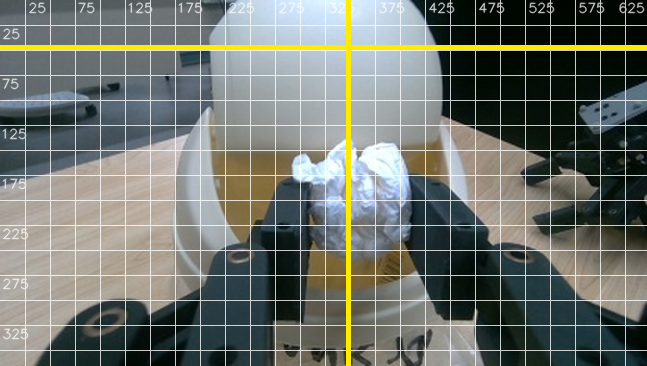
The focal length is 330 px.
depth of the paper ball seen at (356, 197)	9.1 centimetres
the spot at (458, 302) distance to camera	7.7 centimetres
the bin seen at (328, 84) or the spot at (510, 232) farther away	The spot at (510, 232)
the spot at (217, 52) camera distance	11.3 centimetres
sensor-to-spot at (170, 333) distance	6.4 centimetres
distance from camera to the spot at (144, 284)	27.0 centimetres
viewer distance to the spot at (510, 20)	79.2 centimetres
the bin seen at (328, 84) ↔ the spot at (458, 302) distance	7.9 centimetres
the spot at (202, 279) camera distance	11.6 centimetres
